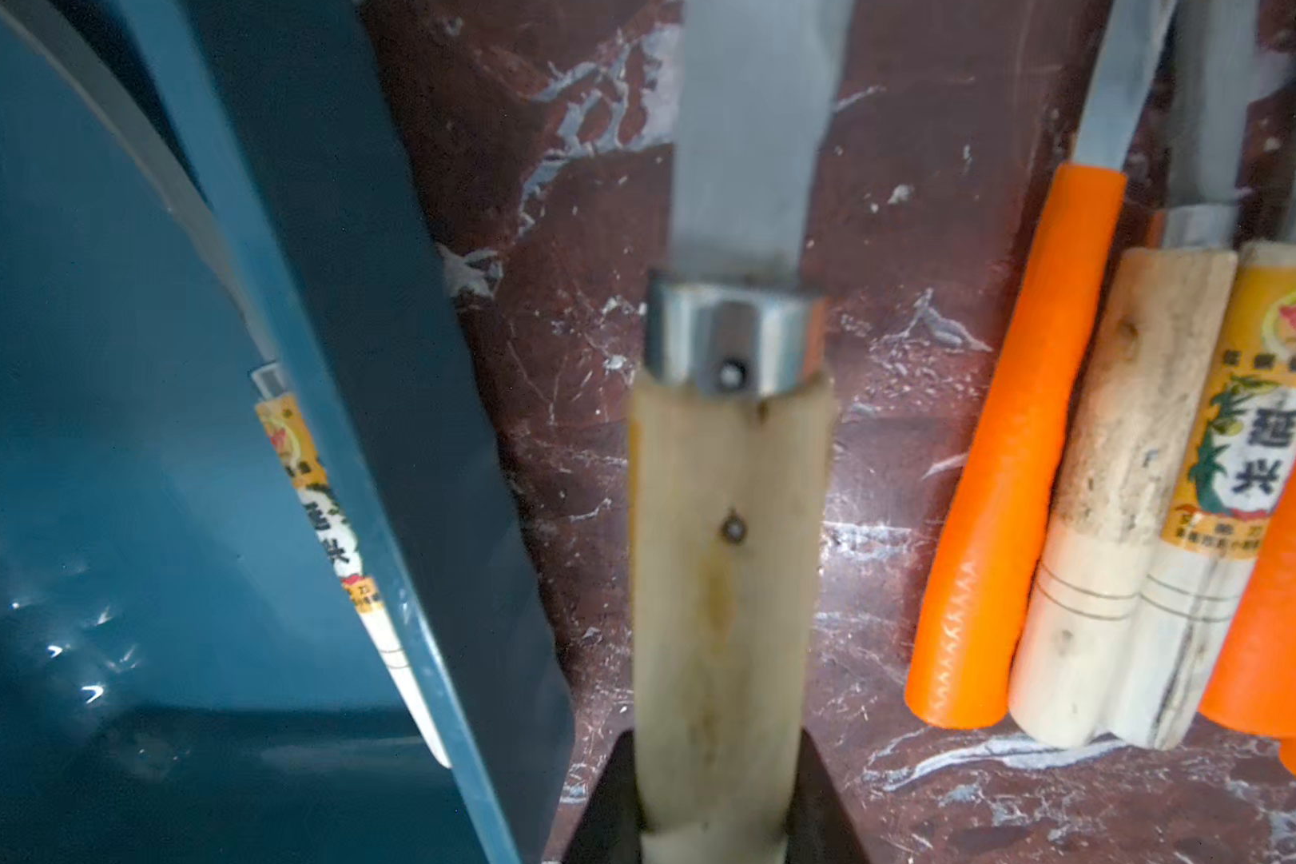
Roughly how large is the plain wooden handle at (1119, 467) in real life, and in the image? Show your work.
Real span ≈ 12.5 cm
Edge pixels: (1043, 742), (1180, 249)
Apparent span = √((1180 − 1043)² + (742 − 249)²) = 512 px
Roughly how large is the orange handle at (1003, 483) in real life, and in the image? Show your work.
Real span ≈ 14.3 cm
Edge pixels: (948, 726), (1076, 165)
Apparent span = √((1076 − 948)² + (726 − 165)²) = 575 px
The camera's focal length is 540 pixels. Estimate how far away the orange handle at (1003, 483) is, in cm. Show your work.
Depth = focal length × real span / apparent span = 540 × 14.3 / 575 = 13.4 cm
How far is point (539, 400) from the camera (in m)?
0.161
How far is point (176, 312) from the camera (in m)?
0.158
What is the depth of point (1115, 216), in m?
0.119
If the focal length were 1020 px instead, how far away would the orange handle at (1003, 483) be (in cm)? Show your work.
Depth = focal length × real span / apparent span = 1020 × 14.3 / 575 = 25.4 cm
